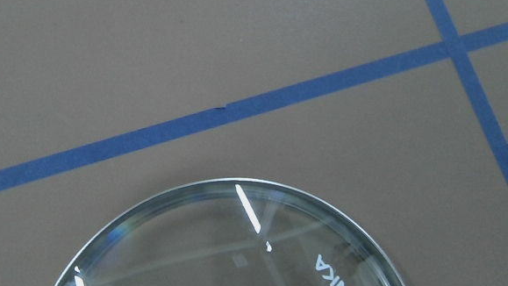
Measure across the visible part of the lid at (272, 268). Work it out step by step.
Physical size ≈ 15.9 cm
Opposite edges: (66, 268), (396, 268)
Size in the image = 396 − 66 = 330 px
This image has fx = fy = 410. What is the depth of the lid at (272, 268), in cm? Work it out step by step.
Distance = focal length × physical size ÷ size in the image = 410 × 15.9 ÷ 330 = 19.8 cm
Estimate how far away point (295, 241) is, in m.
0.200
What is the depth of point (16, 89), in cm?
20.7
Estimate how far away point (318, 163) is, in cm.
20.9
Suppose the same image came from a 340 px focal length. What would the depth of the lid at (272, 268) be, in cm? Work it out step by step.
Distance = focal length × physical size ÷ size in the image = 340 × 15.9 ÷ 330 = 16.4 cm
